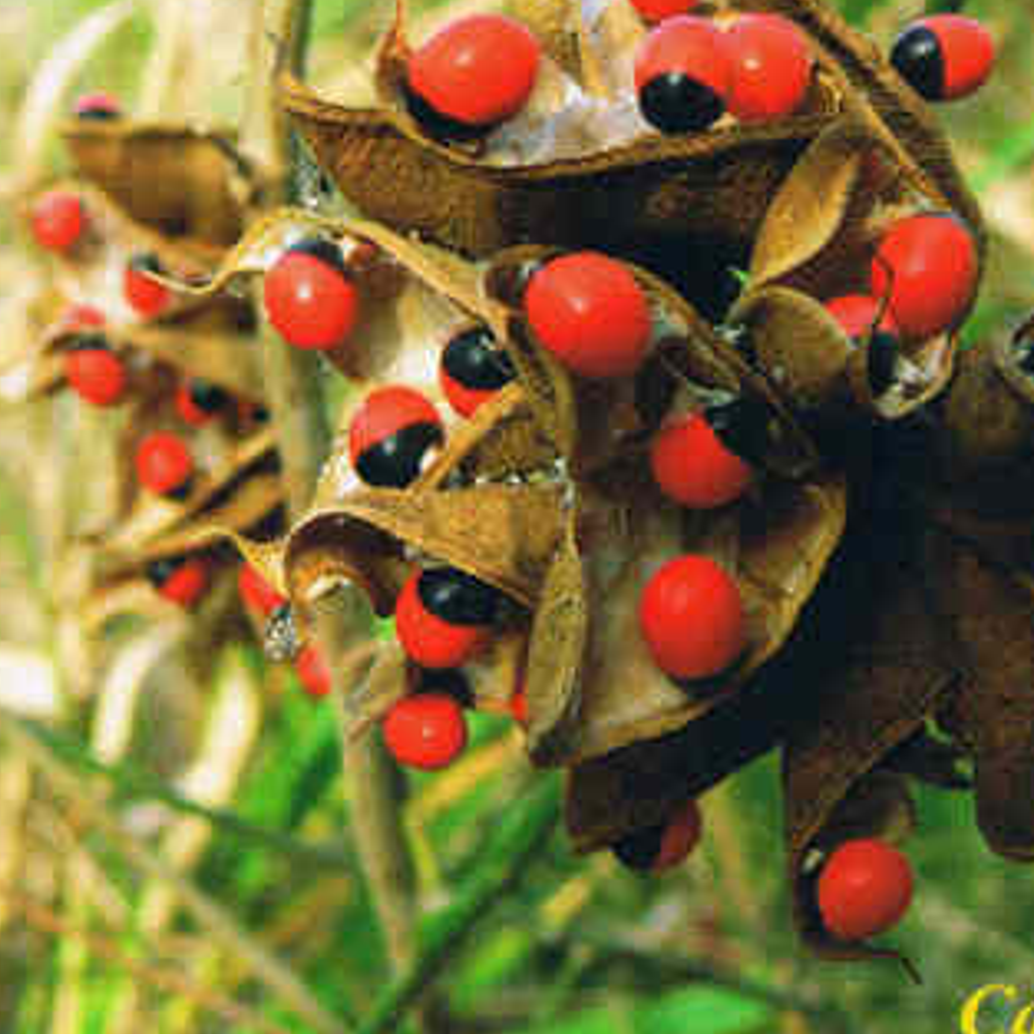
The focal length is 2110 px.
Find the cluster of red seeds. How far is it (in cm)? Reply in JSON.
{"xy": [622, 345], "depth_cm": 9.9}
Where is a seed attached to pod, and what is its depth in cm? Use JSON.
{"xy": [470, 77], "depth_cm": 10.6}
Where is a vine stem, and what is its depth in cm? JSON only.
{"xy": [302, 368], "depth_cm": 13.0}
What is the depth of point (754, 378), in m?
0.10
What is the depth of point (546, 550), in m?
0.11
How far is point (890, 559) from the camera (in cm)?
11.0
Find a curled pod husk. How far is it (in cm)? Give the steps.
Position in the image: (543, 493)
Edge pixels: (239, 249), (761, 659)
Apparent size = √((761 - 239)² + (659 - 249)²) = 664 px
Actual size ≈ 3.3 cm
Distance from the camera = focal length × actual size / apparent size = 2110 × 3.3 / 664 = 10.5 cm
